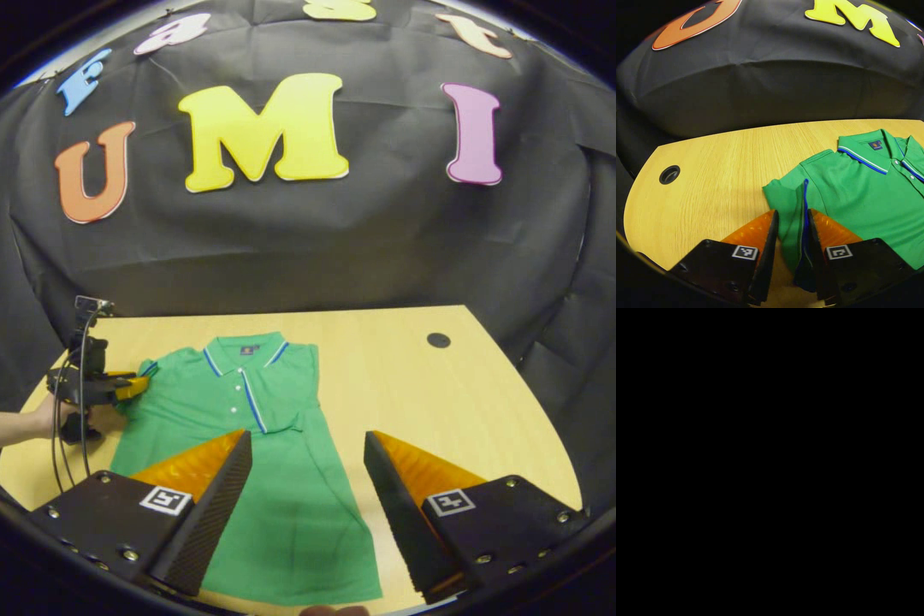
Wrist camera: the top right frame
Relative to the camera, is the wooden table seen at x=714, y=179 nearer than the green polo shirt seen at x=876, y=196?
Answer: no
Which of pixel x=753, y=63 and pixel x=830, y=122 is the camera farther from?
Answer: pixel x=830, y=122
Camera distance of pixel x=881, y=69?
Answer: roughly 8.3 in
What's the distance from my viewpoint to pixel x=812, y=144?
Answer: roughly 9.4 in
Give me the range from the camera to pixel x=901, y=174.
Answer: roughly 5.7 in
